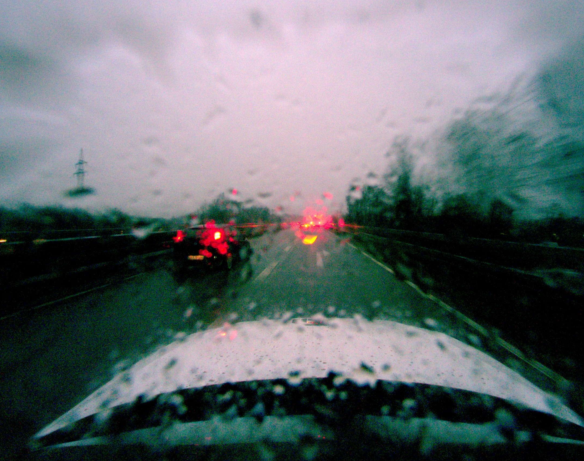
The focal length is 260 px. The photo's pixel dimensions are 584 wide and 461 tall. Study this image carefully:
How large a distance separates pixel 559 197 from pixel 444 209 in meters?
8.65

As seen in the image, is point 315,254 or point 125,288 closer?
point 125,288

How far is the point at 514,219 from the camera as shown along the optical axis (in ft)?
33.8

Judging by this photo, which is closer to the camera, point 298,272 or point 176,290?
point 176,290

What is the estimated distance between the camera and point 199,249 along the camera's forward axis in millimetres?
6808

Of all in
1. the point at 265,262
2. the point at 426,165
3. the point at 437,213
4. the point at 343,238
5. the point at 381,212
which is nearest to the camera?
the point at 265,262

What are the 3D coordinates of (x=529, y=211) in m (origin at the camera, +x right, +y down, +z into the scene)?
(9.95, -0.78, 10.28)

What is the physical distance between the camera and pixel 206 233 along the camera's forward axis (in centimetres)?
702

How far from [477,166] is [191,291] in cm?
1171

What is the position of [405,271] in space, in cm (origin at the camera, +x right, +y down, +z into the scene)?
(330, 116, 743)

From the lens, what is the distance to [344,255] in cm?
1103

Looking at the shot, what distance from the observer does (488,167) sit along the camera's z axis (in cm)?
1062

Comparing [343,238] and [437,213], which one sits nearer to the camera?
[437,213]

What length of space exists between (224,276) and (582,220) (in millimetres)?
10565

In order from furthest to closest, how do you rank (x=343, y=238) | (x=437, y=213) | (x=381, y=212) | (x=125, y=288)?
(x=381, y=212) > (x=343, y=238) > (x=437, y=213) > (x=125, y=288)

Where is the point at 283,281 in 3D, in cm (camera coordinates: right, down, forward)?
(-20, 125, 666)

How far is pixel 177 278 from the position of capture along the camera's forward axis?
672cm

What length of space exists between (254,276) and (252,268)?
1.20 meters

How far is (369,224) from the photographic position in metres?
32.3

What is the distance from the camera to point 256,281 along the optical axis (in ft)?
22.9

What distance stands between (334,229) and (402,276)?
3491cm

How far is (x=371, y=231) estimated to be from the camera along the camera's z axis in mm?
16029

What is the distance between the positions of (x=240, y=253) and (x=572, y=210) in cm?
1062
